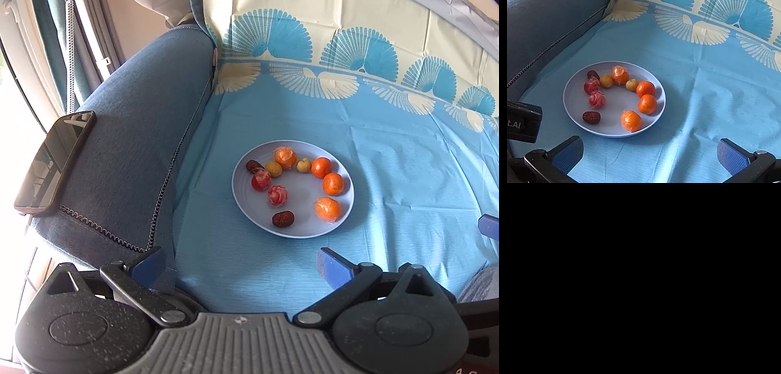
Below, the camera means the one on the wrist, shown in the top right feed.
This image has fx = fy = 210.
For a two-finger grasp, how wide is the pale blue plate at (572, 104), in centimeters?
19.5 centimeters.
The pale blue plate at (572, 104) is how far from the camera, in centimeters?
36.6 centimeters.
